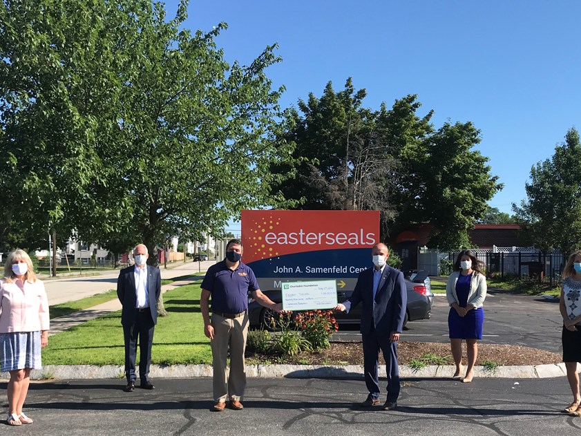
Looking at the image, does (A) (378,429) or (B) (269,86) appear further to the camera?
(B) (269,86)

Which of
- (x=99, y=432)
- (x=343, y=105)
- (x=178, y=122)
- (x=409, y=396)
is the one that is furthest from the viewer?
(x=343, y=105)

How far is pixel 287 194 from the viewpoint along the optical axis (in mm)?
28053

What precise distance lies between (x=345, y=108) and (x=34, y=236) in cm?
2105

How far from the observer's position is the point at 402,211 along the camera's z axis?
1146 inches

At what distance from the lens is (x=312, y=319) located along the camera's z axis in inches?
341

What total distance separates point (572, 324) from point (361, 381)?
2.90 m

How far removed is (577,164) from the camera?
85.9 ft

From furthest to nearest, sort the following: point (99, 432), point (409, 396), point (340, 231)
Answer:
1. point (340, 231)
2. point (409, 396)
3. point (99, 432)

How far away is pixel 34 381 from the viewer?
24.2 ft

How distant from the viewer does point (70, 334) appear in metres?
10.7

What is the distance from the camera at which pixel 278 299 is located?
10.8 meters

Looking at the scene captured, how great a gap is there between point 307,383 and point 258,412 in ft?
4.96

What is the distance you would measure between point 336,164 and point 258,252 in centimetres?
1799

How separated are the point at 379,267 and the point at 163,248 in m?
10.1

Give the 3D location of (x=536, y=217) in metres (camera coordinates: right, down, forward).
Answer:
(12.81, -0.04, 27.26)

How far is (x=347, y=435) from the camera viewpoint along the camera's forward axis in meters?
5.07

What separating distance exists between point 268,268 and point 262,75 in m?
5.85

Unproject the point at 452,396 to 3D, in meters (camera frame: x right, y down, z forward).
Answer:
(2.02, 2.22, 6.55)

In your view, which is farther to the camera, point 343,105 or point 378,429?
point 343,105

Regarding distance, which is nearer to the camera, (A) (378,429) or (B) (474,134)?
(A) (378,429)

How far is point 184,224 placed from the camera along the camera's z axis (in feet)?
44.9

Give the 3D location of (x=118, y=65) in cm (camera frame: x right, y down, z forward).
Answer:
(-360, -318, 1109)
